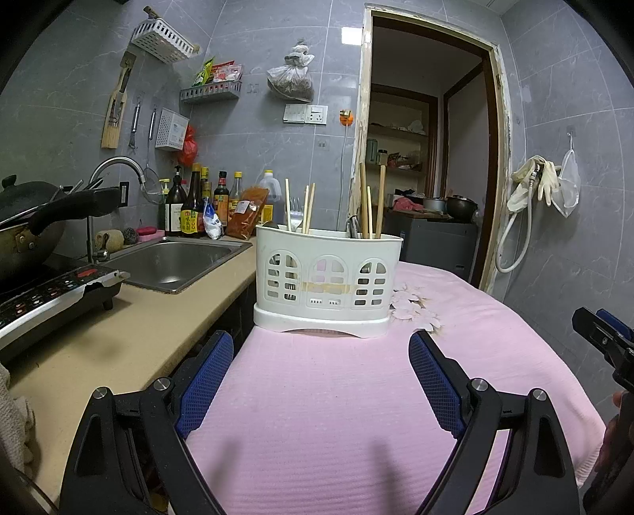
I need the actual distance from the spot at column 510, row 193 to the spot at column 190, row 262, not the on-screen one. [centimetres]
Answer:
137.3 cm.
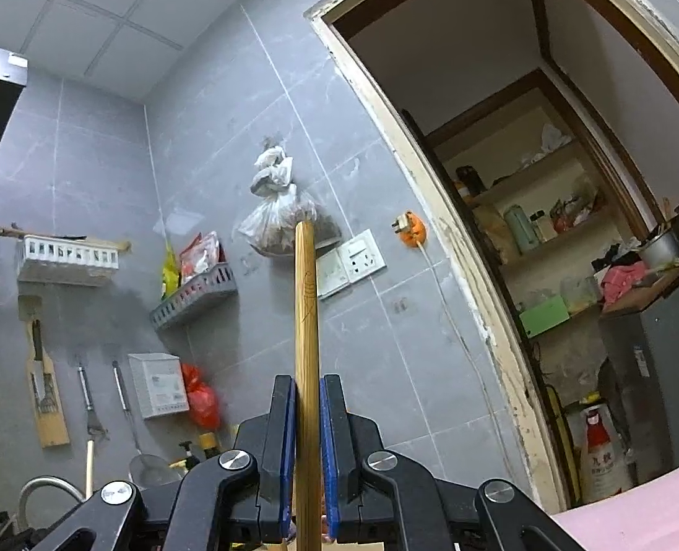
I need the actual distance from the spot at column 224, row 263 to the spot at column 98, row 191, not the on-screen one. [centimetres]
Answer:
49.4 cm.
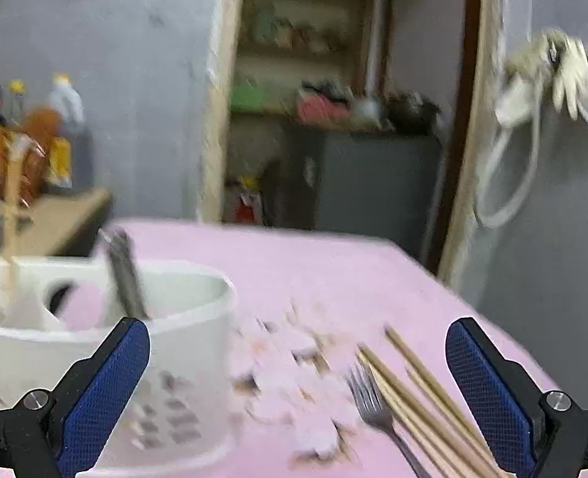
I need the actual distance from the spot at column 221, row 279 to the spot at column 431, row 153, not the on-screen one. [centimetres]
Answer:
131.7 cm.
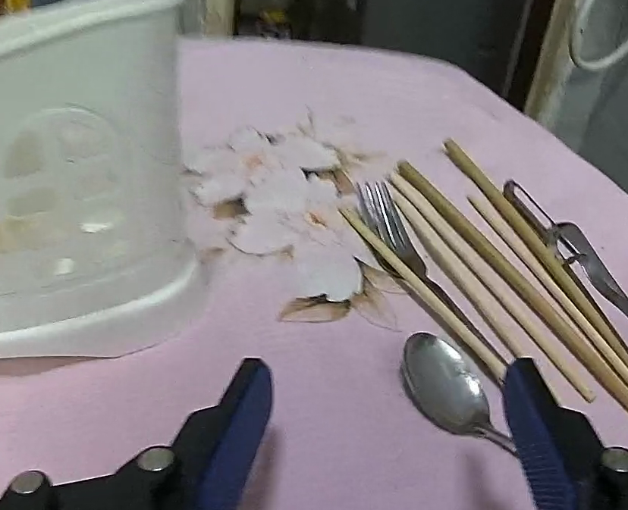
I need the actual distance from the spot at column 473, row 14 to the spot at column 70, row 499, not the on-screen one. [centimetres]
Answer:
135.9 cm.
